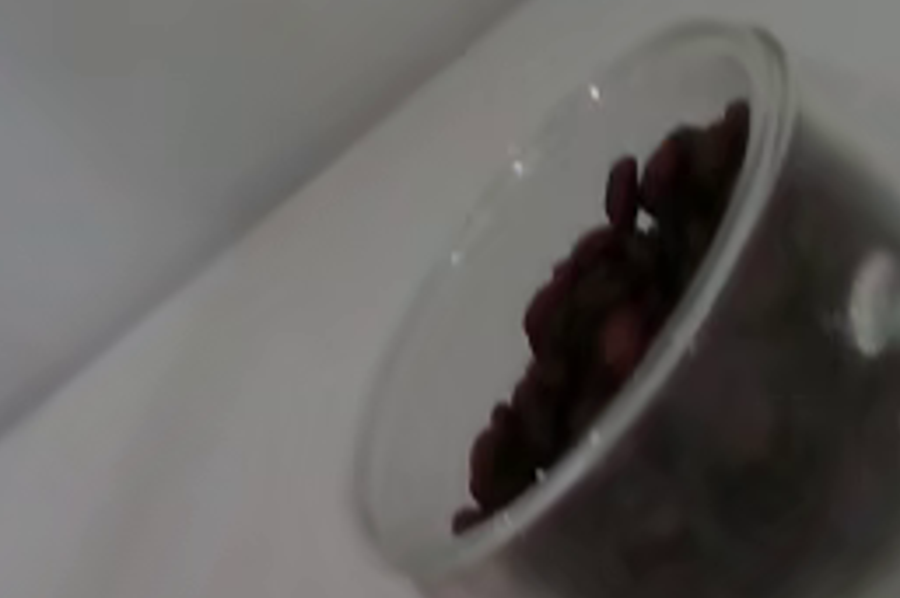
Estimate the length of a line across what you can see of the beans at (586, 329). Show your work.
Actual size ≈ 6.5 cm
Edges: (466, 529), (715, 115)
Apparent size = sqrt((715 - 466)^2 + (529 - 115)^2) = 483 px
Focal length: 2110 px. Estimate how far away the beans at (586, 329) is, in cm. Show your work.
Depth = focal length * actual size / apparent size = 2110 * 6.5 / 483 = 28.4 cm
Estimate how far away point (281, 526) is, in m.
0.515
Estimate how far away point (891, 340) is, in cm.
24.6
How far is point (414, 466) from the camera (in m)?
0.290
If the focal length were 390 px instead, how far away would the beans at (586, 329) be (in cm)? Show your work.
Depth = focal length * actual size / apparent size = 390 * 6.5 / 483 = 5.2 cm
